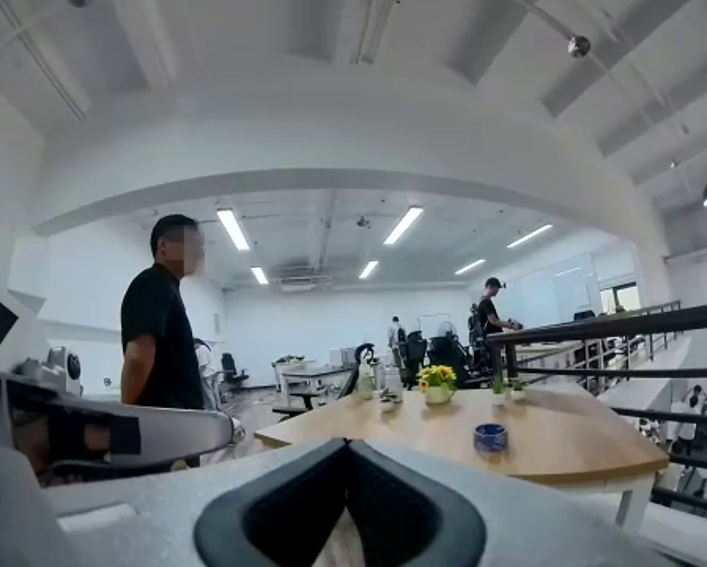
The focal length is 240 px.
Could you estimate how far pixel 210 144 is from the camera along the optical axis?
1.34m

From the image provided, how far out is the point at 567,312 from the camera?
12.898 feet

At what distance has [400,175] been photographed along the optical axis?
5.267ft

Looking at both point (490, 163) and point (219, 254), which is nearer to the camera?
point (490, 163)

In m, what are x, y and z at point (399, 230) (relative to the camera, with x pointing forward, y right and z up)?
(3.906, 0.744, 0.876)

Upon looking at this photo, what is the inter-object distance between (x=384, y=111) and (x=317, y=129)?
1.894 ft

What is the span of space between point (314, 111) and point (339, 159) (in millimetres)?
465

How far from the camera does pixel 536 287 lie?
456.9 cm

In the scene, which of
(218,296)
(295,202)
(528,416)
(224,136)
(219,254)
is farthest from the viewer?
(218,296)

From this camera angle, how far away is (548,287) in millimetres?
4346

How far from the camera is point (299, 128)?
4.866 feet

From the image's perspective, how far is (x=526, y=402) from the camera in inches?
28.22

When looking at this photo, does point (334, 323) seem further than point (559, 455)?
Yes

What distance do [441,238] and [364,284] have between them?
2.21 m

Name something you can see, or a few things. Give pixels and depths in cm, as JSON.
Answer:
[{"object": "tape", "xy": [490, 438], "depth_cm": 44.5}]

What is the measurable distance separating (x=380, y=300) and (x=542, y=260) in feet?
13.08

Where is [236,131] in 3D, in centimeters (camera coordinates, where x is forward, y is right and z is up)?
(139.2, -75.0, 102.1)

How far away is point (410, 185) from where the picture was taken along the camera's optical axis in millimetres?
1710
